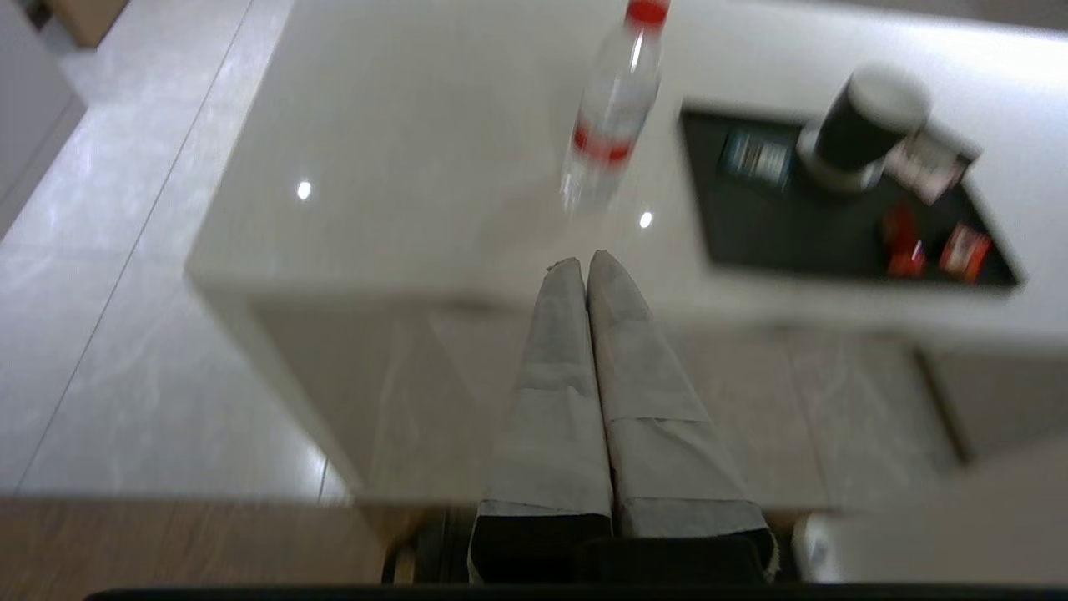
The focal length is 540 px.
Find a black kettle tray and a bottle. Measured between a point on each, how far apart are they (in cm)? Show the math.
Black kettle tray: pixel (791, 228), depth ≈ 59.4 cm
Bottle: pixel (624, 82), depth ≈ 45.8 cm
Gap in the image plane ≈ 23.1 cm
Depth gap = 59.4 − 45.8 = 13.6 cm
Total distance = √(gap in the image plane² + depth gap²) = √(23.1² + 13.6²) = 26.8 cm
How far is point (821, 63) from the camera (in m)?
0.76
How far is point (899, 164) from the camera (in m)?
0.66
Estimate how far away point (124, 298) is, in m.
1.30
